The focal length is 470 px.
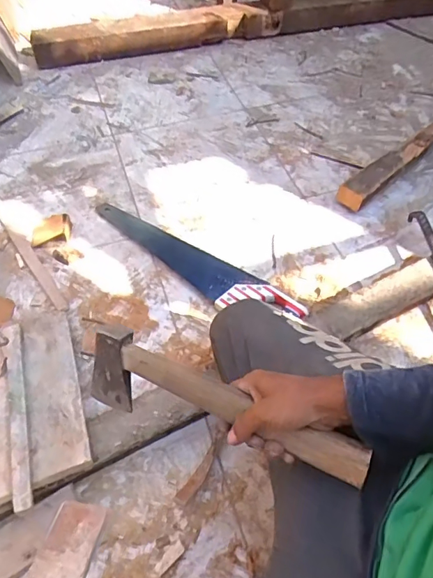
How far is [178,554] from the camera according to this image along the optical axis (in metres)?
0.712

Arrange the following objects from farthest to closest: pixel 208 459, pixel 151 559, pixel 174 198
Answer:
pixel 174 198 > pixel 208 459 > pixel 151 559

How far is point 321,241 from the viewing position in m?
1.077

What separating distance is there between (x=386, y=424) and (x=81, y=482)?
1.717ft

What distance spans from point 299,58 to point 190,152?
1.971 ft

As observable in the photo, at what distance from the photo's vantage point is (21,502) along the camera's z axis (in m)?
0.655

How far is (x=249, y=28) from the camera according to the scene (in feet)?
5.324

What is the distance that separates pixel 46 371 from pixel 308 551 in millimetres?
536

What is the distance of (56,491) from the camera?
734 mm

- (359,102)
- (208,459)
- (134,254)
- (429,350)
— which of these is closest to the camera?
(208,459)

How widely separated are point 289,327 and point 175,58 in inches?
49.31

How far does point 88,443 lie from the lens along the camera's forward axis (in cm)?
73.2

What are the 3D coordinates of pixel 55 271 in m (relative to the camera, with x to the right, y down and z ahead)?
(-0.354, -0.040, 1.022)

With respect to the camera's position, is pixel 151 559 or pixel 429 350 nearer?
pixel 151 559

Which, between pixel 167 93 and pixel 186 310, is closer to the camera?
pixel 186 310

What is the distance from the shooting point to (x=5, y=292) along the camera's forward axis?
39.12 inches

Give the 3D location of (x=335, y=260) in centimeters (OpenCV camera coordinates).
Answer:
(26.0, -6.5, 104.1)

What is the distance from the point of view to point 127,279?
1002 millimetres

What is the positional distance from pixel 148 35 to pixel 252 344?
56.22 inches

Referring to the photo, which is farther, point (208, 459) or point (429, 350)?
point (429, 350)

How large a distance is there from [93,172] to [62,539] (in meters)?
0.917

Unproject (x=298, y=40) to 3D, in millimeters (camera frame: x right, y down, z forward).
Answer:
(284, -866, 1611)

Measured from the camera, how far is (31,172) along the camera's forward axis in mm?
1228
